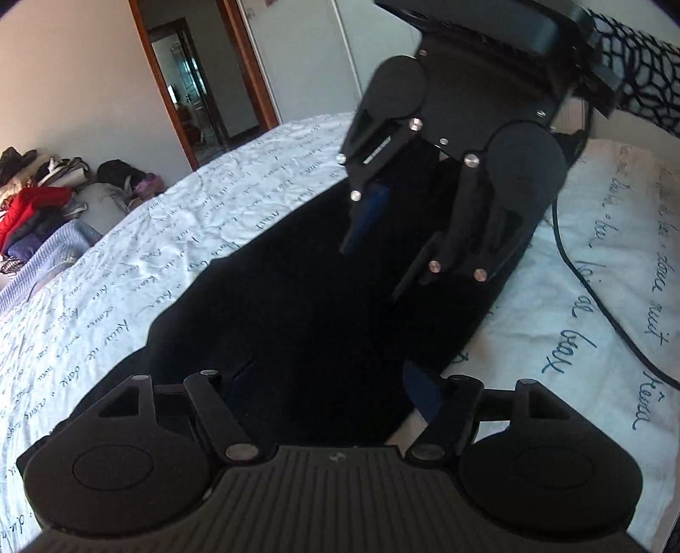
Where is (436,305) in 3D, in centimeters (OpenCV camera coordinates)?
(5.9, 1.3, 18.2)

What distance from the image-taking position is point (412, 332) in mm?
175

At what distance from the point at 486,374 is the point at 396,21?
94.5 centimetres

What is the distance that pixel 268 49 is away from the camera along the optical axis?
4.023ft

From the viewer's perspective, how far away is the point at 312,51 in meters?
1.012

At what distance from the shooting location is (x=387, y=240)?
9.09 inches

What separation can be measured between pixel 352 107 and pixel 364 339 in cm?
112.4

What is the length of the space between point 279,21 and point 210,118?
320.9 centimetres

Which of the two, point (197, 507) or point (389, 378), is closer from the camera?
point (197, 507)

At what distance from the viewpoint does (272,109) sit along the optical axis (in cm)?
156.0

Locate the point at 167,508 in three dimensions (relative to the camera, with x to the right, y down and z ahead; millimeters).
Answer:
(-30, 40, 40)

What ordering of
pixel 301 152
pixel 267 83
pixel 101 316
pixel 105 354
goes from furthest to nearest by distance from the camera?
pixel 267 83
pixel 301 152
pixel 101 316
pixel 105 354

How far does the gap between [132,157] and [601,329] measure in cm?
275.1

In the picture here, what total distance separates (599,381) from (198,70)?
455.9 centimetres

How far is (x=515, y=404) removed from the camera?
7.8 centimetres

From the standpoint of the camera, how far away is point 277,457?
56 millimetres

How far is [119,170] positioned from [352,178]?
245.4 centimetres

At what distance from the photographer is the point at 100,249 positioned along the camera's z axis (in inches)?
20.22

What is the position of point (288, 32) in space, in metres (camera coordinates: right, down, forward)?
(-0.203, -1.070, 1.035)

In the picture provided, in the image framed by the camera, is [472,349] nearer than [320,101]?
Yes

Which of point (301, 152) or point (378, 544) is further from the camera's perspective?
point (301, 152)

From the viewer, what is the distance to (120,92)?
5.508 ft

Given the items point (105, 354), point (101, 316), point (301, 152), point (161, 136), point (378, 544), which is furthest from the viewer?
point (161, 136)
